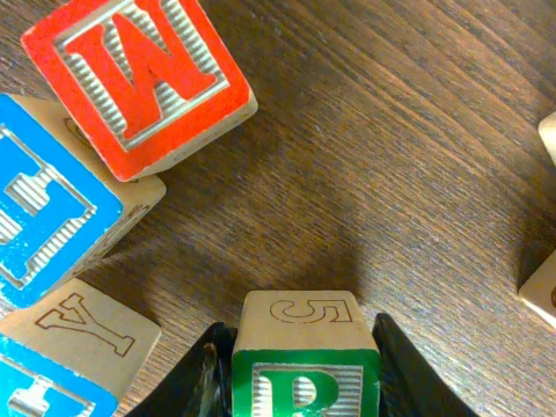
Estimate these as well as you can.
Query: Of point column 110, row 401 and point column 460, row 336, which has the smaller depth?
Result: Point column 110, row 401 sits closer.
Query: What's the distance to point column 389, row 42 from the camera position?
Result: Estimated at 0.095 meters.
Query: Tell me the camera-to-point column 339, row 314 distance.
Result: About 0.088 meters.
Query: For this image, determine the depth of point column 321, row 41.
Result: It's roughly 0.095 meters from the lens.
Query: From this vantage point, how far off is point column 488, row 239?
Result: I'd estimate 0.103 meters.
